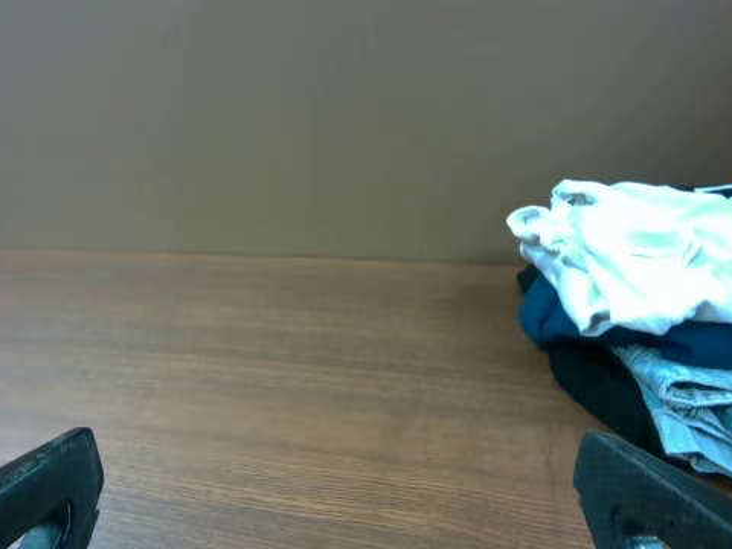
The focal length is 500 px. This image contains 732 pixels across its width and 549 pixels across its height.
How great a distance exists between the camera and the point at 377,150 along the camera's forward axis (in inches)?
22.60

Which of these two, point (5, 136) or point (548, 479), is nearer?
point (548, 479)

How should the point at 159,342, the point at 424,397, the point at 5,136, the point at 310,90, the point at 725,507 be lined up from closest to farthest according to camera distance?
the point at 725,507, the point at 424,397, the point at 159,342, the point at 310,90, the point at 5,136

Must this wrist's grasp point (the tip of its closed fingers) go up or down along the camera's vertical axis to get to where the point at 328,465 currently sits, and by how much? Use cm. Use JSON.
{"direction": "down", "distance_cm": 9.5}

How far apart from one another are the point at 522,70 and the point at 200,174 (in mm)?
395

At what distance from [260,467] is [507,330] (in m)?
0.267

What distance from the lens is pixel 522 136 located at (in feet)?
1.785

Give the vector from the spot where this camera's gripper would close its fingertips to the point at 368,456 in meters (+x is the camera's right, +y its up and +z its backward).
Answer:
(0.005, -0.090, -0.244)

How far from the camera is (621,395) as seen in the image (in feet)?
1.150

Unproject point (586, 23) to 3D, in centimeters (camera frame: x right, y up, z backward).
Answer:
(21.5, 24.5, -48.5)

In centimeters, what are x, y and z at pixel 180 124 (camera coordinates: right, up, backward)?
(-22.6, 18.3, -59.3)

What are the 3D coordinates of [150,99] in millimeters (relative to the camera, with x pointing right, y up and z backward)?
(-260, 210, -584)

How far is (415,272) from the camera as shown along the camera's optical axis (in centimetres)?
60.3

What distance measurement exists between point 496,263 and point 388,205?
0.152 m

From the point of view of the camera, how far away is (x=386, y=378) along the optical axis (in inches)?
16.45

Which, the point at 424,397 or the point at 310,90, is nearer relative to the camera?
the point at 424,397

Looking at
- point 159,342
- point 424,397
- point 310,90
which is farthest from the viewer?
point 310,90

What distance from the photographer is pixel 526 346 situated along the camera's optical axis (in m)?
0.457

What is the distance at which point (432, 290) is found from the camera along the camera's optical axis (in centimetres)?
56.1

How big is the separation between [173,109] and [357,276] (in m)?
0.301

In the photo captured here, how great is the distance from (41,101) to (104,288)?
0.255 metres

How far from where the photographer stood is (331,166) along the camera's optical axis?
0.591 metres

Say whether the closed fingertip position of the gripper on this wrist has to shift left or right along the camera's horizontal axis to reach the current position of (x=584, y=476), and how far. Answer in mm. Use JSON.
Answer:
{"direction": "right", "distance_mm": 45}

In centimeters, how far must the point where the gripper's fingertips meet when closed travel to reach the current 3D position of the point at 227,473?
26.9

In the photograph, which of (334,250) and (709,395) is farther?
(334,250)

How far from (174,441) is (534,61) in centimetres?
48.5

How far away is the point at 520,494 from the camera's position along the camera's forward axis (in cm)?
30.9
